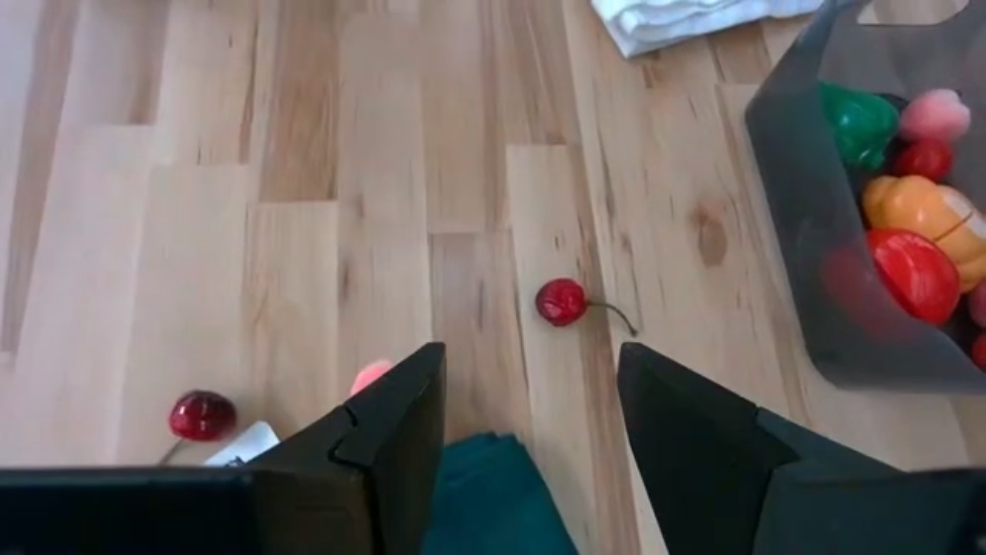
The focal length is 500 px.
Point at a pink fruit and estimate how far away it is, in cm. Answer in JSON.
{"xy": [935, 116], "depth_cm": 27.9}
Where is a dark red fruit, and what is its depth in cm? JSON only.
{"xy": [204, 413], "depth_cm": 20.1}
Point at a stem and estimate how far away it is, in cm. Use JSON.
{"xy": [590, 302], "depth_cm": 24.0}
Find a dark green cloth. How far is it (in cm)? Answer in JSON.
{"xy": [495, 514], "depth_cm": 21.1}
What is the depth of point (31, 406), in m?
0.21
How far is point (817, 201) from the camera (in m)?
0.24
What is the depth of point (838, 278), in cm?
23.4
